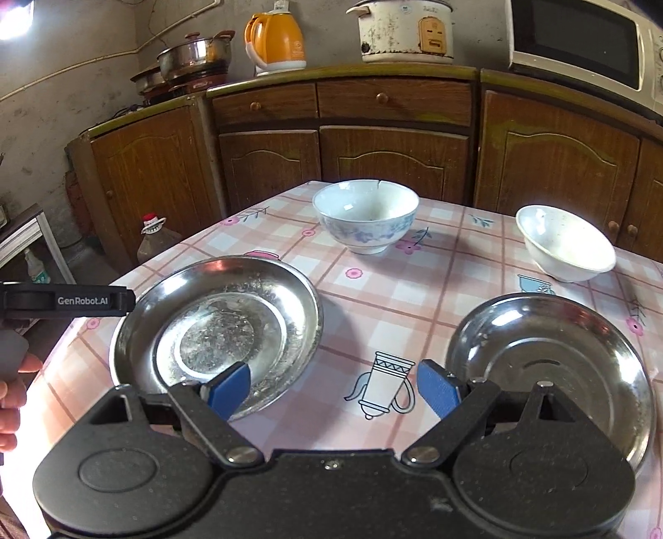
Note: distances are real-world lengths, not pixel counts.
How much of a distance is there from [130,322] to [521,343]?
39.1 cm

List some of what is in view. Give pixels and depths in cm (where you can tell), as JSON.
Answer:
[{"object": "pink checked cloth", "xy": [414, 286], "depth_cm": 33.3}, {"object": "blue-flowered bowl", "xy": [366, 218]}, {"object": "microwave", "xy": [580, 39]}, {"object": "large steel plate", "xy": [215, 327], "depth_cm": 30.2}, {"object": "plain white bowl", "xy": [566, 245], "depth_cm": 34.9}, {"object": "kettle", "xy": [275, 37], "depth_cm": 68.6}]

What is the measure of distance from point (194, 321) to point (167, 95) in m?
1.130

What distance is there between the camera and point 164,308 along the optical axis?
12.16 inches

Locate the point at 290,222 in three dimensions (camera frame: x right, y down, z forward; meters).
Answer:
(-0.065, -0.107, 0.466)

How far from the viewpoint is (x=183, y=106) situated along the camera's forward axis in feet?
2.480

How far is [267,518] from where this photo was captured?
0.040 m

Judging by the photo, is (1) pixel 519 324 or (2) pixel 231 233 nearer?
(1) pixel 519 324

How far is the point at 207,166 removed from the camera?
0.901 meters

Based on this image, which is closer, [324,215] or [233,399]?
[233,399]

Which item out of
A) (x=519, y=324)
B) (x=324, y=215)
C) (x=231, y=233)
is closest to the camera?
(x=519, y=324)

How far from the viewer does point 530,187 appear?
0.539 meters

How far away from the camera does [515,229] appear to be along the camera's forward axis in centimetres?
41.6

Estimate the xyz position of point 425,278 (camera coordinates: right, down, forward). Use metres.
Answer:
(0.106, -0.015, 0.343)

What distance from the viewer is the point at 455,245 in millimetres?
389

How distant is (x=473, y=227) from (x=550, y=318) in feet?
0.696

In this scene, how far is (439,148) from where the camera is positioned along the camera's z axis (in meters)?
0.608

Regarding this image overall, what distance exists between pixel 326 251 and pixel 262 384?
0.206 metres
